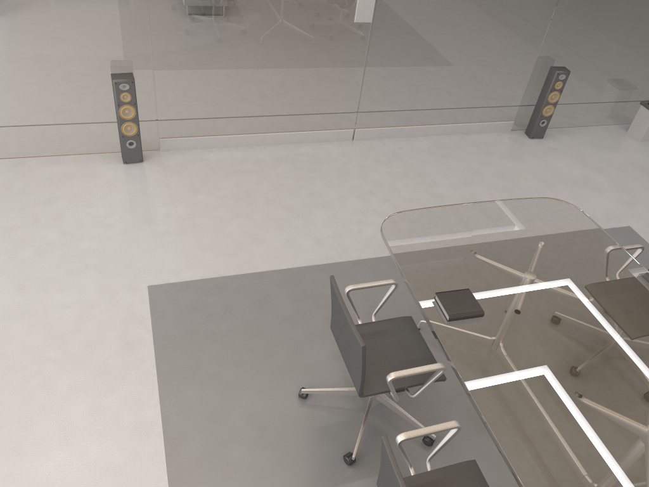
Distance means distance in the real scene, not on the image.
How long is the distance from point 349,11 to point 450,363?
3.06 metres

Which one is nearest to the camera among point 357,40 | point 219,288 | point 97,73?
point 219,288

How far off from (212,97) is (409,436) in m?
3.25

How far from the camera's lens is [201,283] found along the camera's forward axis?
3556 mm

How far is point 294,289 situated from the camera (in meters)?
3.61

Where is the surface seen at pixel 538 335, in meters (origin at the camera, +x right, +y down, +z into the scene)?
(0.97, 0.42, 2.55)

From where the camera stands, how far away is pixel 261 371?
10.2ft

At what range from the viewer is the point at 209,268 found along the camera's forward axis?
3672 millimetres

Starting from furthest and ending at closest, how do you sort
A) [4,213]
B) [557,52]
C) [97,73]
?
1. [557,52]
2. [97,73]
3. [4,213]

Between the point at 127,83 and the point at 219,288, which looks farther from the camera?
the point at 127,83

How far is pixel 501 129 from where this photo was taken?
18.4 ft

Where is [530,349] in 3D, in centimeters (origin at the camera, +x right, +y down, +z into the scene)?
(91, 47, 248)

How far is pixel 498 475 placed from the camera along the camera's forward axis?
110 inches

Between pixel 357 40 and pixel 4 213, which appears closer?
pixel 4 213

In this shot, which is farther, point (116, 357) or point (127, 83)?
point (127, 83)

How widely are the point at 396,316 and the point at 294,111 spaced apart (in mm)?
2150

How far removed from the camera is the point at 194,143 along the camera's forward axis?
4703mm

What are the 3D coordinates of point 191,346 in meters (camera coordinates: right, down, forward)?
(-0.75, 0.58, 3.17)

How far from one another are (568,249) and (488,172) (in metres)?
2.06

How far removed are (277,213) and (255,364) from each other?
4.62 feet

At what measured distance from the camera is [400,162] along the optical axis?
4.97 meters

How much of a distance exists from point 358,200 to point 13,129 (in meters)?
2.65

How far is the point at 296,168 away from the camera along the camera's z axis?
15.4 feet
